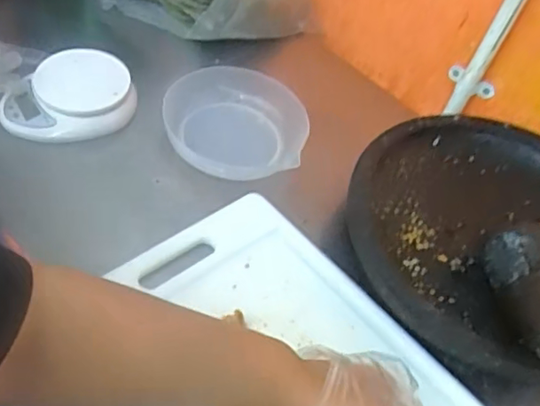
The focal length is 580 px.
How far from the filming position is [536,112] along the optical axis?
732 millimetres

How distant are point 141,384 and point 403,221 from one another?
33.5 centimetres

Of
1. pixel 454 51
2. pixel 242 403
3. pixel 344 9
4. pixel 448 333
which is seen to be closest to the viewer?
pixel 242 403

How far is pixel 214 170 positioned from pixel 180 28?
0.807 feet

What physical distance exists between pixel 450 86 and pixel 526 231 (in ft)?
0.954

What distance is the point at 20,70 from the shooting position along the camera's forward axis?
66.2 cm

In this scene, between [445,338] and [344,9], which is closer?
[445,338]

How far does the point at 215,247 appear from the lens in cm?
55.8

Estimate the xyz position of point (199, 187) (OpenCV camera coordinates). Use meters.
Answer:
(-0.077, -0.016, 0.601)

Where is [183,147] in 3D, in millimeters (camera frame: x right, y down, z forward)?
(-96, -59, 614)

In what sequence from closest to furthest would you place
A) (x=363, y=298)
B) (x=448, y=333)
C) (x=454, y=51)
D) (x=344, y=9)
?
(x=448, y=333), (x=363, y=298), (x=454, y=51), (x=344, y=9)

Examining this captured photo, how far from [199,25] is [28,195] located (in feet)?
1.005

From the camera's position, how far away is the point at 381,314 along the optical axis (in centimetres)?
54.3

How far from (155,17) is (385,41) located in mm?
317

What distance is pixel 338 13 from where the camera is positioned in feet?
2.827

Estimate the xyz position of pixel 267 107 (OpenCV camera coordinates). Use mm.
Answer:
(-7, -114, 693)

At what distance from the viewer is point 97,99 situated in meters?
0.612

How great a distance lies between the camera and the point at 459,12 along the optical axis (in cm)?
73.9

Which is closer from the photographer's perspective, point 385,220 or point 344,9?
point 385,220

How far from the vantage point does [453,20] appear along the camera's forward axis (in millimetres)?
745

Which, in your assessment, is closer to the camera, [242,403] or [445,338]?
[242,403]

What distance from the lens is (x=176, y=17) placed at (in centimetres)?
77.3

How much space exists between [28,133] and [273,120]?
0.282 m
